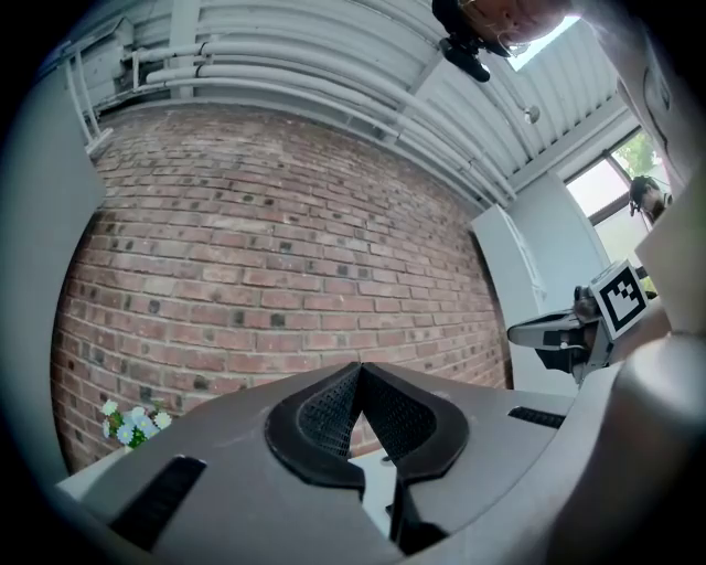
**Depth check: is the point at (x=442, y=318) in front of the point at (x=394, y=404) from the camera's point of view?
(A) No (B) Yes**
A

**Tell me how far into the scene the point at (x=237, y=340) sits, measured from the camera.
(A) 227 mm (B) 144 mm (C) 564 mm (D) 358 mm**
D

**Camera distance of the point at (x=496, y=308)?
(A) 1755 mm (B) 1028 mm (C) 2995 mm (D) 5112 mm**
B

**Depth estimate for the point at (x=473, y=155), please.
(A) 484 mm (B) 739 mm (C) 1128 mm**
C

